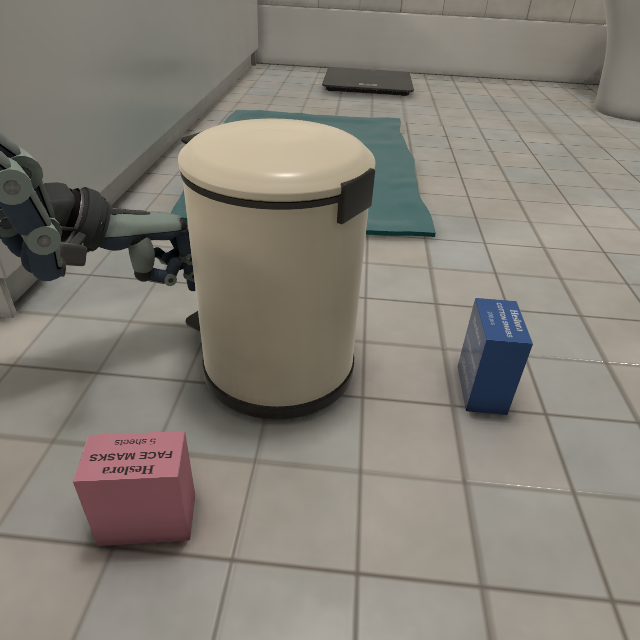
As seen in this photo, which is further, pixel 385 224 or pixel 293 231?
pixel 385 224

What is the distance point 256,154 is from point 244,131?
0.05 m

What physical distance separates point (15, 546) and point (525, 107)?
5.753 ft

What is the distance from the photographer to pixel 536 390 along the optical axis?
0.60 metres

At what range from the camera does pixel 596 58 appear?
191.7 cm

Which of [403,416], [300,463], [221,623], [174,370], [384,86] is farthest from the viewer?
[384,86]

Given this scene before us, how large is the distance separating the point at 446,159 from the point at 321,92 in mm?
669

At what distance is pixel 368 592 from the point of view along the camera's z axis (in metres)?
0.41

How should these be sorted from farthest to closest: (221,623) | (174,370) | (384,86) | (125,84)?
1. (384,86)
2. (125,84)
3. (174,370)
4. (221,623)

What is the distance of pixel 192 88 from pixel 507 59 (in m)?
1.28

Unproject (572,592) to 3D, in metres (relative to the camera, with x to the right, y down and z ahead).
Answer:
(0.200, 0.215, 0.414)

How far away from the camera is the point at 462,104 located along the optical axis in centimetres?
165.9

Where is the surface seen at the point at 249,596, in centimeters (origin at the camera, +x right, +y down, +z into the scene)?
(-5.4, 21.2, 40.1)

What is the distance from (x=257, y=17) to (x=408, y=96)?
0.67 metres

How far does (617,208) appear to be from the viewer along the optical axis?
1038mm

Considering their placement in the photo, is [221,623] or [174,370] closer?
[221,623]

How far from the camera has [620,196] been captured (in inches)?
42.90

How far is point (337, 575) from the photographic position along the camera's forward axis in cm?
41.7

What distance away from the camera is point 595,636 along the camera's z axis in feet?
1.27

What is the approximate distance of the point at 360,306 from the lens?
2.374 feet

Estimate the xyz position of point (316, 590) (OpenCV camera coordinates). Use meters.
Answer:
(-0.003, 0.210, 0.407)

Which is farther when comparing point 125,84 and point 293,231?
point 125,84

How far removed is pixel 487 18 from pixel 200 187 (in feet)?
6.17
